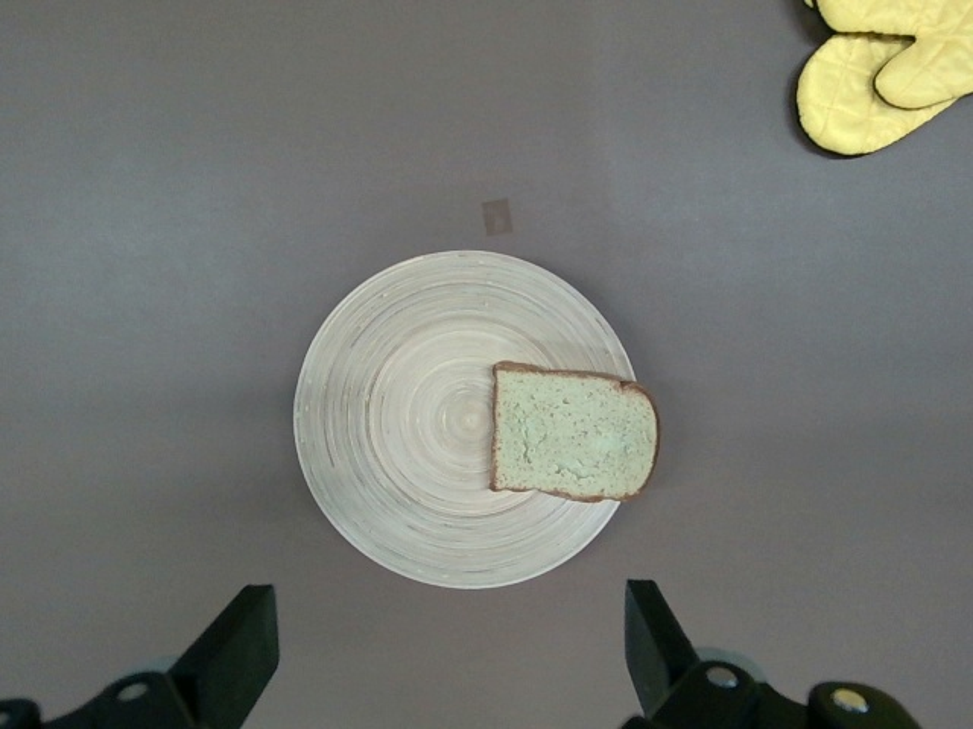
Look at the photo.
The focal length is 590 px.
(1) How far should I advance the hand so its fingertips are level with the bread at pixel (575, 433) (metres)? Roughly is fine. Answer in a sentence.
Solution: The axial distance from the jaws to the bread at pixel (575, 433) is 0.34 m.
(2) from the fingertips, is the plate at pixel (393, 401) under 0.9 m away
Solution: Yes
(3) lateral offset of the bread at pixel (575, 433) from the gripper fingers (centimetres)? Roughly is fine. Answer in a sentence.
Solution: I need to move sideways to line up with the bread at pixel (575, 433), and the move is 8 cm to the right.
